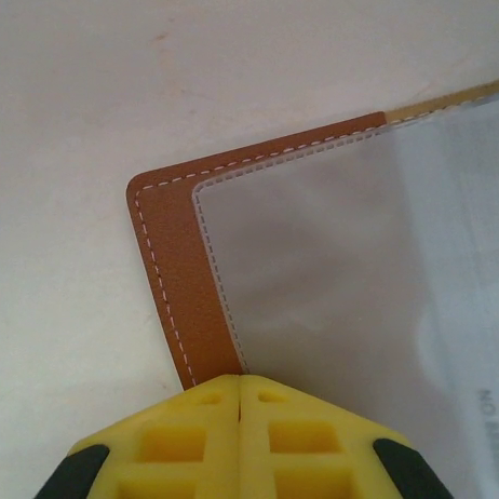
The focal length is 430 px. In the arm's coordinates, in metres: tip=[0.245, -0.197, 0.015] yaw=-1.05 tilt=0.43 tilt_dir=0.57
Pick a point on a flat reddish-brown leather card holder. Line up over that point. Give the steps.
Flat reddish-brown leather card holder: pixel (172, 251)
Going straight down, the gripper lands at: (242, 395)
Offset right in the image ≈ -0.015 m
Offset up in the image ≈ 0.032 m
Image right, in the arm's axes = (cos(yaw), sin(yaw)) = (cos(-1.05), sin(-1.05)) = (0.498, -0.867)
Image up, in the arm's axes = (-sin(yaw), cos(yaw)) = (0.867, 0.498)
Move = offset right × image right + offset up × image up = -0.015 × (0.498, -0.867) + 0.032 × (0.867, 0.498) = (0.020, 0.029) m
New position = tip + move = (0.245, -0.197) + (0.020, 0.029) = (0.265, -0.168) m
Length of the move = √(0.020² + 0.029²) = 0.035 m
Lined up already (within 0.02 m)? 0.035 ≥ 0.02, so no
